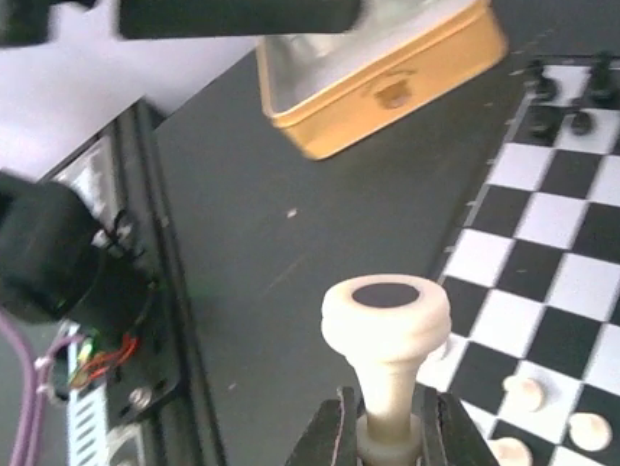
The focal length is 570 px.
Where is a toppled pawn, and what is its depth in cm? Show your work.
Location: (590, 430)
Opposite edges: (570, 431), (610, 431)
Apparent size = 610 - 570 = 40 px
Physical size ≈ 1.7 cm
Distance from the camera = focal length * physical size / apparent size = 570 * 1.7 / 40 = 24.2 cm
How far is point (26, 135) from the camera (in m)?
0.660
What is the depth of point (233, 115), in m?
0.568
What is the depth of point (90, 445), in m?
0.426
